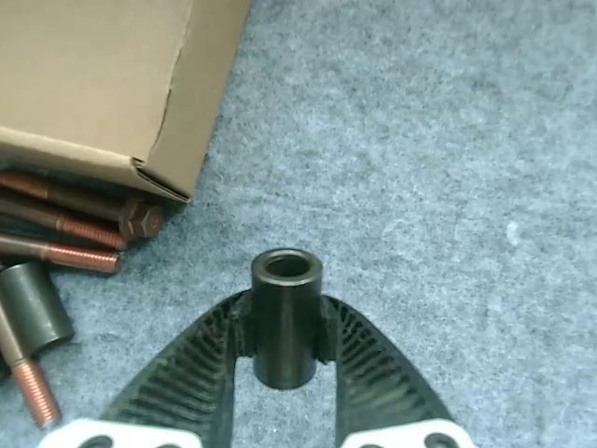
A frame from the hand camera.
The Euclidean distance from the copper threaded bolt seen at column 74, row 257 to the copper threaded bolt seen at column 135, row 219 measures 3.3cm.
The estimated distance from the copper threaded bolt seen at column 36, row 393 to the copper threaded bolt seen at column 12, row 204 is 7.7cm.
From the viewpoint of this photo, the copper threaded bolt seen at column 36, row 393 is 16.8cm away.
